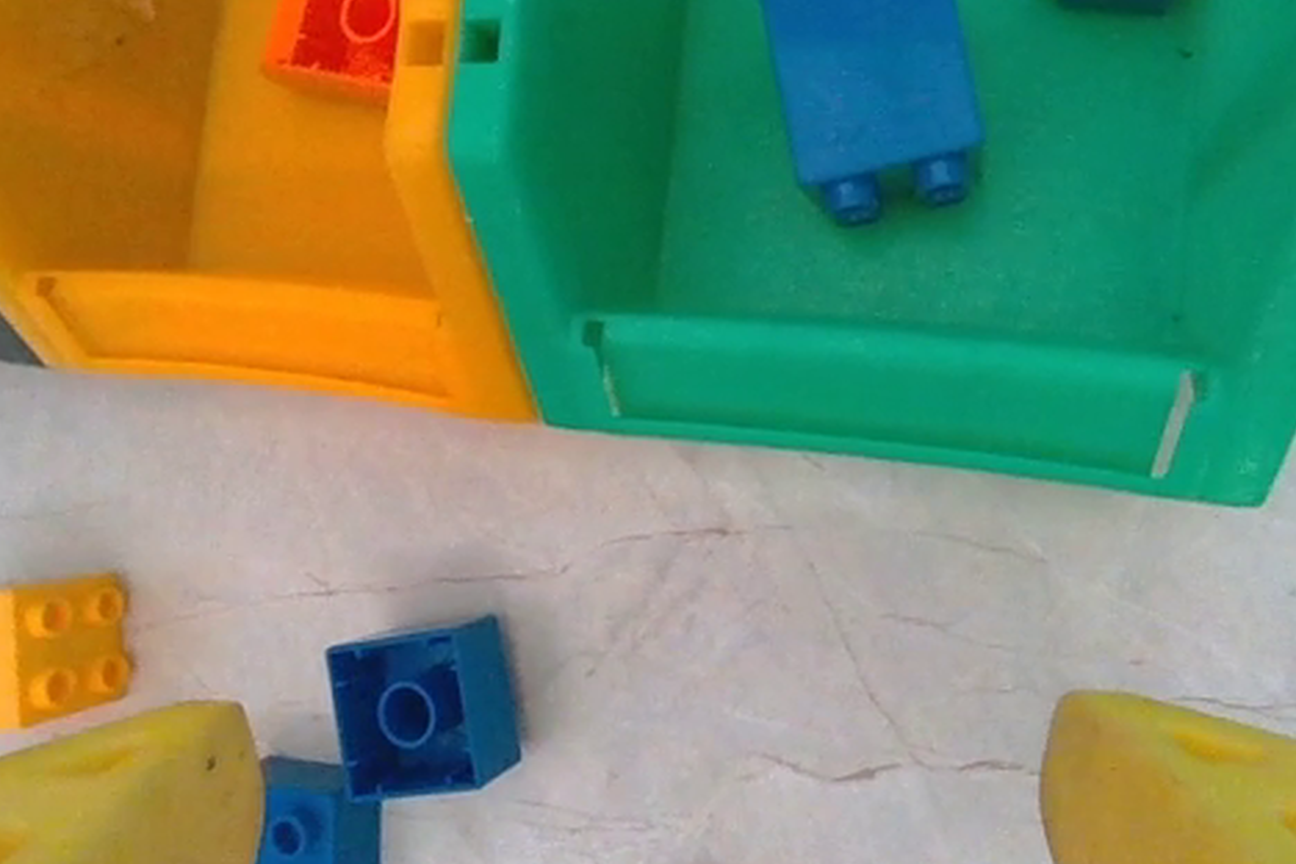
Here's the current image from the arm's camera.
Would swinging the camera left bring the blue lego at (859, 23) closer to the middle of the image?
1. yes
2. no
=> 2
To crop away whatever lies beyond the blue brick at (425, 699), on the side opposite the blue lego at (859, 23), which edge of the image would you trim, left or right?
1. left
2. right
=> 1
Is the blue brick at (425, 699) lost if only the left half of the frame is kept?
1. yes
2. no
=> 2
